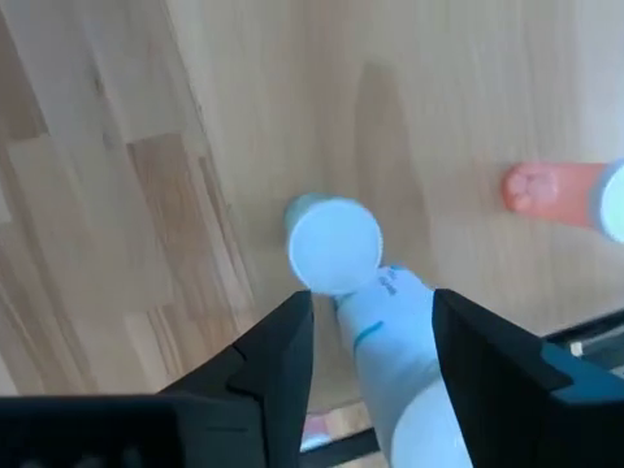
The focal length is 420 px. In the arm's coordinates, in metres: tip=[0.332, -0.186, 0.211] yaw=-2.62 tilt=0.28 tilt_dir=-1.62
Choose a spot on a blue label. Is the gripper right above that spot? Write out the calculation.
Blue label: at (386, 349)
Spot straight below the gripper: (371, 296)
Error right in the picture ≈ 0.004 m
Error up in the picture ≈ -0.015 m
Picture right, in the arm's axes = (cos(yaw), sin(yaw)) = (cos(-2.62), sin(-2.62)) = (-0.867, -0.498)
Picture up, in the arm's axes = (-sin(yaw), cos(yaw)) = (0.498, -0.867)
Move = error right × picture right + error up × picture up = 0.004 × (-0.867, -0.498) + (-0.015) × (0.498, -0.867) = (-0.011, 0.011) m
Goal = tip + move = (0.332, -0.186) + (-0.011, 0.011) = (0.321, -0.175) m
Distance to move = √((-0.011)² + 0.011²) = 0.016 m
Lined up (within 0.02 m)? 0.016 < 0.02, so yes
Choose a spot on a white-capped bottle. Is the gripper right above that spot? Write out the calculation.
White-capped bottle: at (334, 242)
Spot straight below the gripper: (371, 296)
Error right in the picture ≈ -0.011 m
Error up in the picture ≈ 0.015 m
Picture right, in the arm's axes = (cos(yaw), sin(yaw)) = (cos(-2.62), sin(-2.62)) = (-0.867, -0.498)
Picture up, in the arm's axes = (-sin(yaw), cos(yaw)) = (0.498, -0.867)
Move = error right × picture right + error up × picture up = -0.011 × (-0.867, -0.498) + 0.015 × (0.498, -0.867) = (0.017, -0.008) m
Goal = tip + move = (0.332, -0.186) + (0.017, -0.008) = (0.349, -0.194) m
Distance to move = √(0.017² + (-0.008)²) = 0.019 m
Lined up (within 0.02 m)? 0.019 < 0.02, so yes
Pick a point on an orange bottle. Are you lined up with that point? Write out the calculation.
Orange bottle: at (585, 199)
Spot straight below the gripper: (371, 296)
Error right in the picture ≈ 0.075 m
Error up in the picture ≈ 0.026 m
Picture right, in the arm's axes = (cos(yaw), sin(yaw)) = (cos(-2.62), sin(-2.62)) = (-0.867, -0.498)
Picture up, in the arm's axes = (-sin(yaw), cos(yaw)) = (0.498, -0.867)
Move = error right × picture right + error up × picture up = 0.075 × (-0.867, -0.498) + 0.026 × (0.498, -0.867) = (-0.052, -0.060) m
Goal = tip + move = (0.332, -0.186) + (-0.052, -0.060) = (0.280, -0.246) m
Distance to move = √((-0.052)² + (-0.060)²) = 0.079 m
Lined up (within 0.02 m)? 0.079 ≥ 0.02, so no
